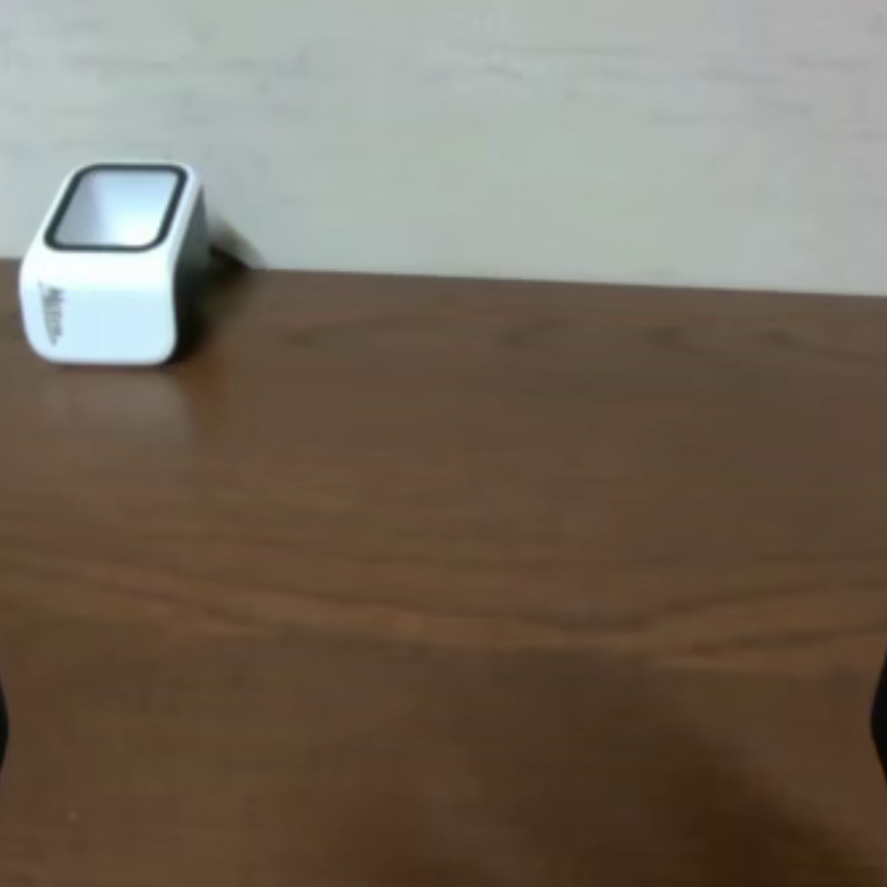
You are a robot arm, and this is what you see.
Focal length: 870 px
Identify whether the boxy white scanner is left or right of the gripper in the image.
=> left
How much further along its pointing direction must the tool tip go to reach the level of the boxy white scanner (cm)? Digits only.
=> 38.6
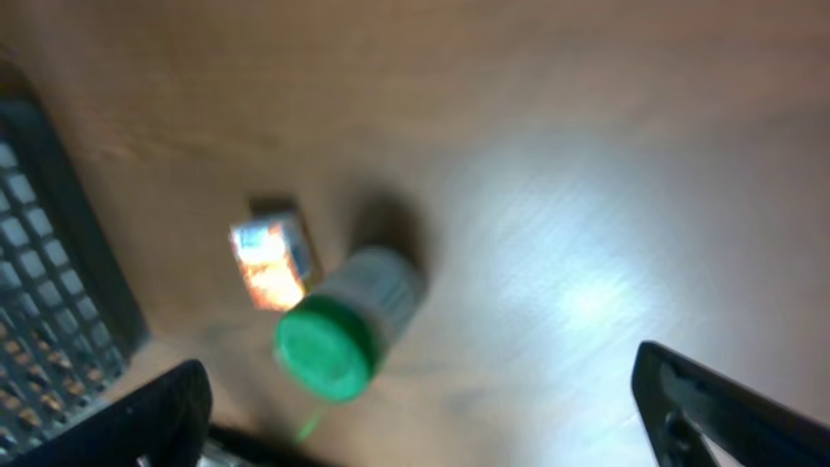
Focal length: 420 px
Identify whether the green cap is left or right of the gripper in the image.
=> left
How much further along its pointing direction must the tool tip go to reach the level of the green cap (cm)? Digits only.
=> 12.6
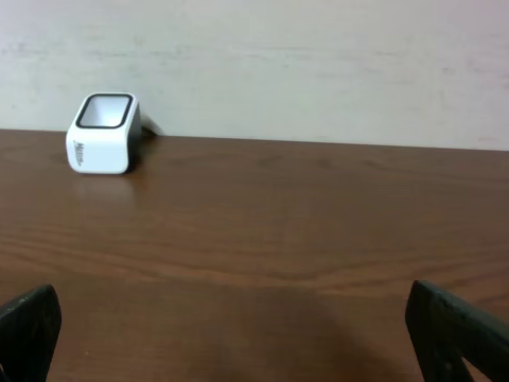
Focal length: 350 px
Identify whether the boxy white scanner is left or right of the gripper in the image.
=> left
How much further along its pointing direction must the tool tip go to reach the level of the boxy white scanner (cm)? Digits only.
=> 38.7
